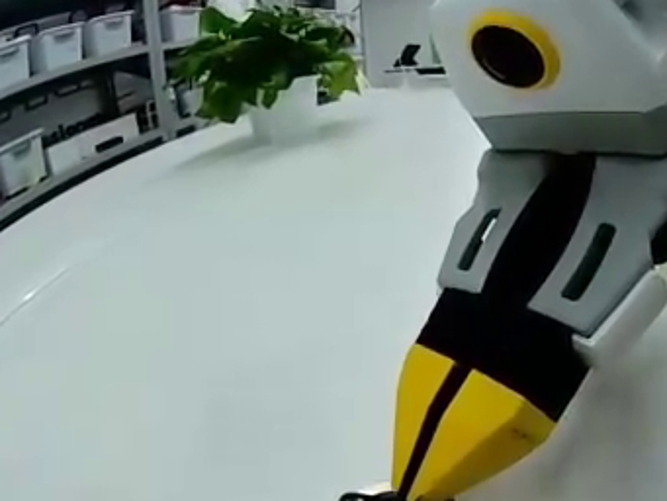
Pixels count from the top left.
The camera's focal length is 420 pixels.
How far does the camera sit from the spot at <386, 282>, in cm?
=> 27.9 centimetres
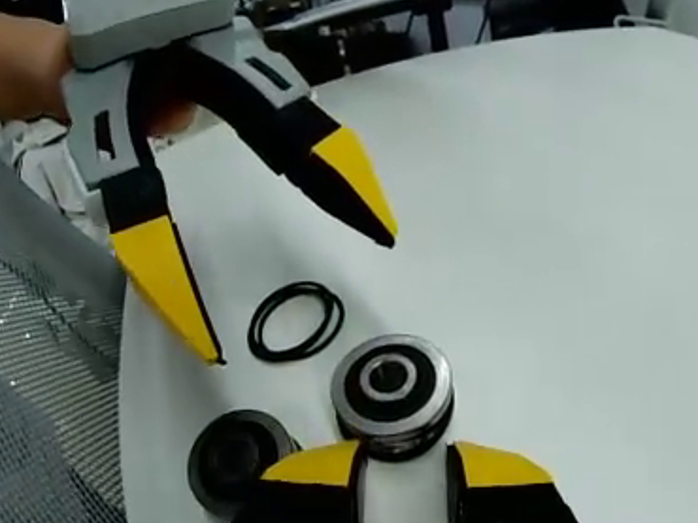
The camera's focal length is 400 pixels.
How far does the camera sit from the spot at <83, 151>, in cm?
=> 11.6 centimetres
